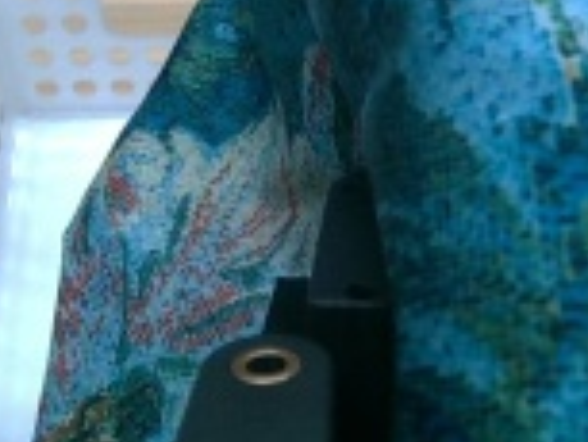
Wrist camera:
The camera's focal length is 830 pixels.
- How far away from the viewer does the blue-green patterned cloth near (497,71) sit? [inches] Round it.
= 3
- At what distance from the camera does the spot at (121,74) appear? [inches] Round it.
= 13
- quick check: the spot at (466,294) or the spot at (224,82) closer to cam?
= spot at (466,294)
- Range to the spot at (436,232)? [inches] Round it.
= 3
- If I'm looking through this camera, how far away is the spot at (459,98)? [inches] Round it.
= 3
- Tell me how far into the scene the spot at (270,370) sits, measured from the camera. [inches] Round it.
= 3
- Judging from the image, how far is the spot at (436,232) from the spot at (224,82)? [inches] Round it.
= 3
